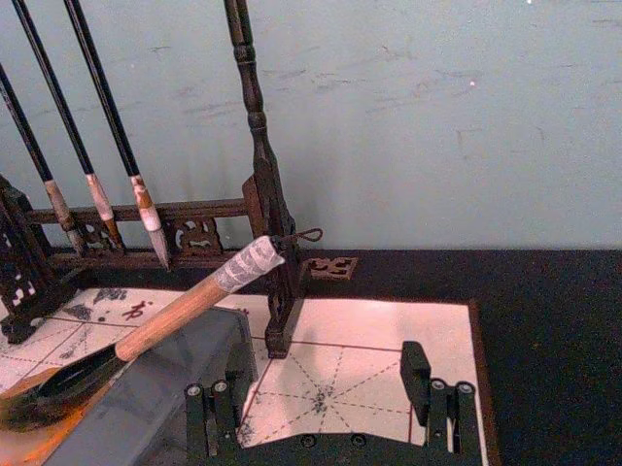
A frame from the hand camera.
the spot at 523,172 camera depth (centimeters): 33.0
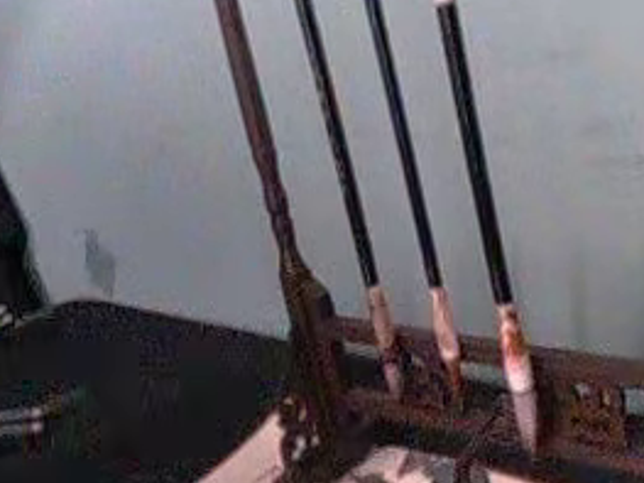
the spot at 99,153 camera depth (centimeters): 93.2
